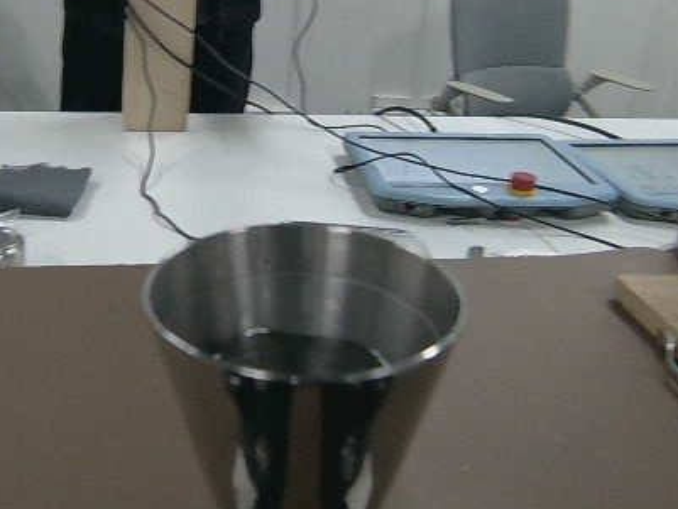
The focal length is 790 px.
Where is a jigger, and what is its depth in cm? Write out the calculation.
Location: (318, 410)
Endpoints: (173, 382), (435, 382)
Apparent size = 435 - 173 = 262 px
Real size: about 6.2 cm
Distance = focal length * real size / apparent size = 790 * 6.2 / 262 = 18.7 cm
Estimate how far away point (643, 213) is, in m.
0.939
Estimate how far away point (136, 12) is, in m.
1.097
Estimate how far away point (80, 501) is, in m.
0.347
